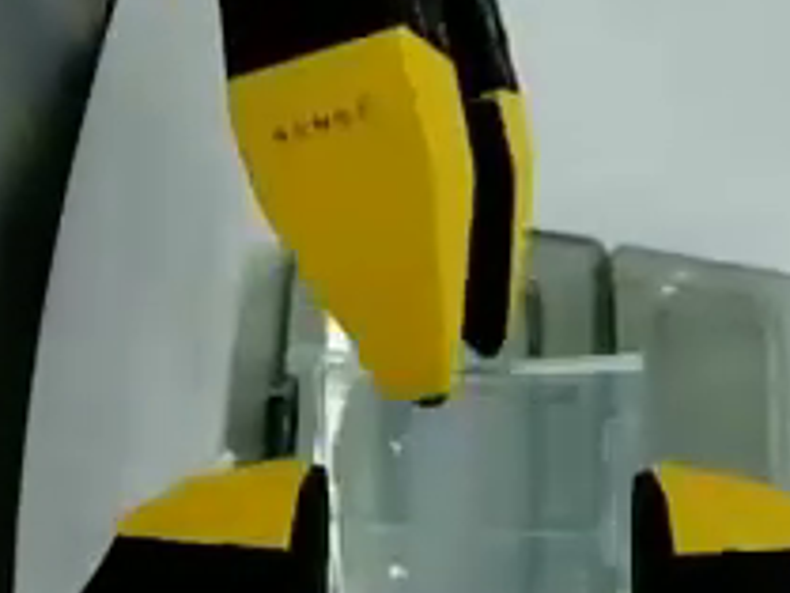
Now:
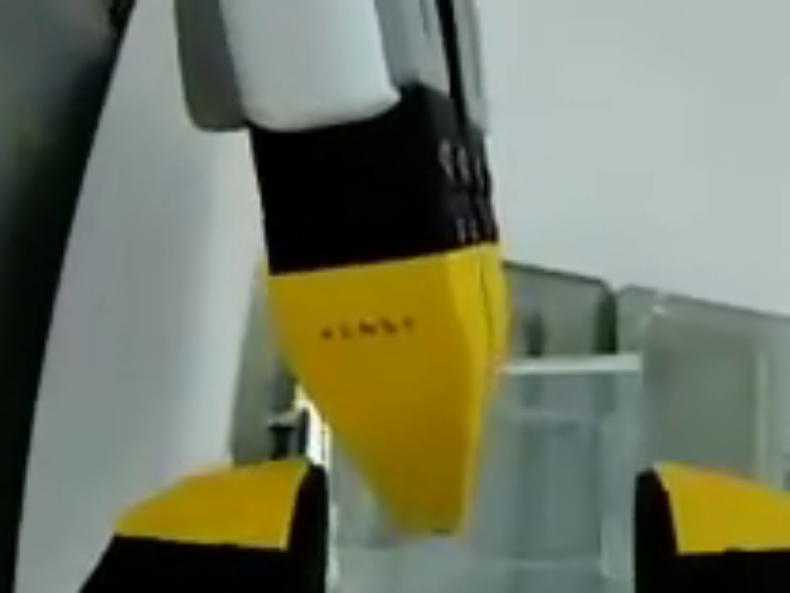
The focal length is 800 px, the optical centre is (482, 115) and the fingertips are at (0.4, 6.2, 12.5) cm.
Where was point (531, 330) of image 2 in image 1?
[529, 304]
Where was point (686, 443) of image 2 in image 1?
[692, 408]
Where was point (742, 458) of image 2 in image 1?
[753, 422]
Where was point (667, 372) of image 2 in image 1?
[668, 340]
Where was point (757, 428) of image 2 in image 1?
[767, 389]
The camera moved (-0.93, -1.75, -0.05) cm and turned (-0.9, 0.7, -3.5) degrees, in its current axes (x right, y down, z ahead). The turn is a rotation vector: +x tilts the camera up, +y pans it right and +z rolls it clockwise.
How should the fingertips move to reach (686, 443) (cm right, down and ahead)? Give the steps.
Same point in image 1: (692, 408)
Lens distortion: too large to triangulate
Estimated depth ≈ 30.3 cm
Right of the camera ≈ 8.4 cm
Down from the camera ≈ 13.6 cm
Offset = (right, down, depth) - fingertips = (8.4, 13.6, 30.3) - (0.4, 6.2, 12.5) = (8.0, 7.4, 17.8) cm
Between the fingers? no
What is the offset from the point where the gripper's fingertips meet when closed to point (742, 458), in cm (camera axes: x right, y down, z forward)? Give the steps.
Same point in image 1: (753, 422)
Lens distortion: too large to triangulate
Estimated depth ≈ 31.4 cm
Right of the camera ≈ 11.4 cm
Down from the camera ≈ 15.1 cm
Offset = (right, down, depth) - fingertips = (11.4, 15.1, 31.4) - (0.4, 6.2, 12.5) = (11.0, 8.9, 18.9) cm
Between the fingers? no
